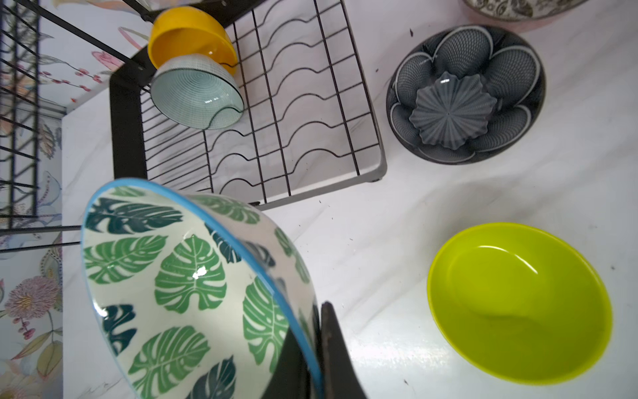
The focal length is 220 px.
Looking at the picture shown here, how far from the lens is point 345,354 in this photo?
0.217ft

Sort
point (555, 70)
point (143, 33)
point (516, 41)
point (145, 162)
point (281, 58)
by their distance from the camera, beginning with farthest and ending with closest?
1. point (143, 33)
2. point (145, 162)
3. point (281, 58)
4. point (555, 70)
5. point (516, 41)

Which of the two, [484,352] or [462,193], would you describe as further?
[462,193]

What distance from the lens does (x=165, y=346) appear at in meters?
0.123

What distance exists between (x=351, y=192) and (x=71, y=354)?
0.714m

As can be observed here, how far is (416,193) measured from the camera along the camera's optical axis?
25.2 cm

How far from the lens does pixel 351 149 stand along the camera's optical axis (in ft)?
0.863

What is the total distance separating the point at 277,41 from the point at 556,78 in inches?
12.21

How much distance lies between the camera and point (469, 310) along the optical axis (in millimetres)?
215

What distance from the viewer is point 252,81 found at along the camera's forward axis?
12.64 inches

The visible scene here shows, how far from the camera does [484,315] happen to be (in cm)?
21.2

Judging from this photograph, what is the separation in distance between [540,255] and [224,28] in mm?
455

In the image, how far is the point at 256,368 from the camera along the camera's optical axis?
0.123m

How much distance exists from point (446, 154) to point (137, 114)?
50.5 cm

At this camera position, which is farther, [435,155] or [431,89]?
[431,89]

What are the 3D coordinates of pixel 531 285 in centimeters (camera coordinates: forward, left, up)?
(20.0, -19.8, -8.0)

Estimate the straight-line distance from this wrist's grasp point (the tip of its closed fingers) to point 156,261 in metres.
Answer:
0.092

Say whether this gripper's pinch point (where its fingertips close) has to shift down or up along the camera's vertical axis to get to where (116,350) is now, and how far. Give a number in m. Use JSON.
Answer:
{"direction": "down", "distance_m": 0.026}

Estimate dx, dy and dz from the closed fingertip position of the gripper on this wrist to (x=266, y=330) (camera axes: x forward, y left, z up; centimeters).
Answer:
(3.4, 2.4, -2.5)

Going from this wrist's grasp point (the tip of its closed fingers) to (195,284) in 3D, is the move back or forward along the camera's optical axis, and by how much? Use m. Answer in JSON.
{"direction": "forward", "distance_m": 0.041}

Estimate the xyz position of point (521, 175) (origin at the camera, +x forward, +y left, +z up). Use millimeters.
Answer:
(217, -205, 14)

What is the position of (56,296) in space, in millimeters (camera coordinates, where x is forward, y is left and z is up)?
(565, 642, -253)

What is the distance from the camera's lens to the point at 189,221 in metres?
0.124

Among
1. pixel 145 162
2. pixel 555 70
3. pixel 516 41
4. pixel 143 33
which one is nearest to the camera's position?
pixel 516 41

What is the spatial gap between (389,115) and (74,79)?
754 mm

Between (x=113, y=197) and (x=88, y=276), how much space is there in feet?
0.163

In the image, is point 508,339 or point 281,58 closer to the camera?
point 508,339
